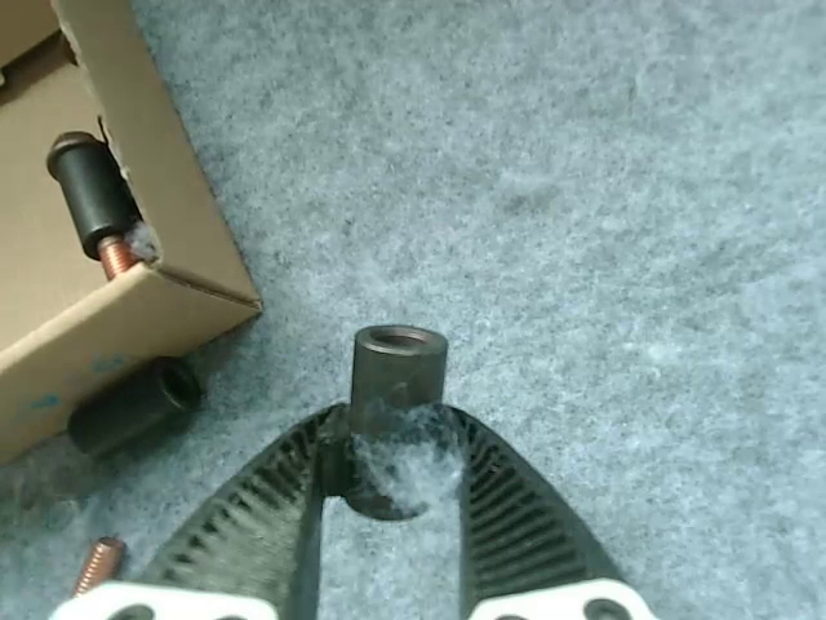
- Would a 3 cm slot accommodate the spare sleeve at (136, 404) widthwise?
- Yep
- What's the as-the-crow-flies distance from the spare sleeve at (136, 404) to the dark sleeve at (398, 375)?
- 10.1 cm
